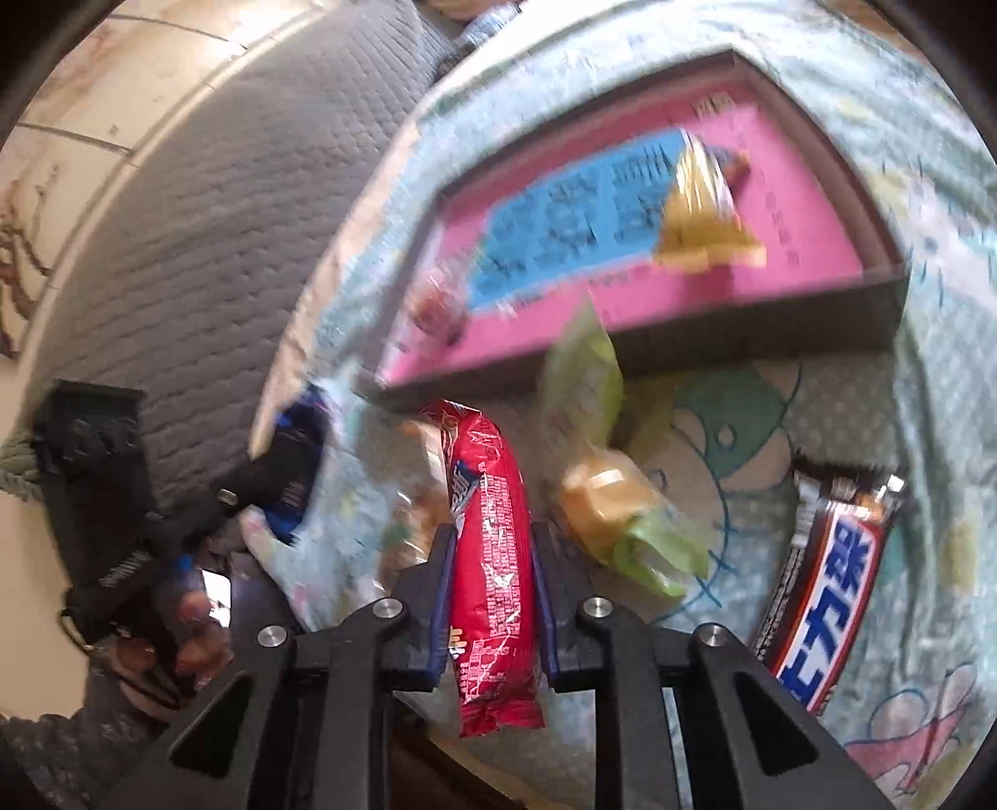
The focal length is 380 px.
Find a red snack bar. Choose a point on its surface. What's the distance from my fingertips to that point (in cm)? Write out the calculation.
Where the fingertips would meet: at (497, 542), depth ≈ 12.9 cm
Red snack bar: at (493, 631), depth ≈ 8.5 cm
Forward = object depth − fingertip depth = 8.5 − 12.9 = -4.4 cm
Right of the fingertips ≈ -0.1 cm
Down from the fingertips ≈ 1.1 cm
Straight-line distance = √(forward² + right² + down²) = √((-4.4)² + (-0.1)² + 1.1²) = 4.5 cm
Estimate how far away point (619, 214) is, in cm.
17.2
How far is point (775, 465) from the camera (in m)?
0.096
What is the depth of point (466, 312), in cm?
23.9
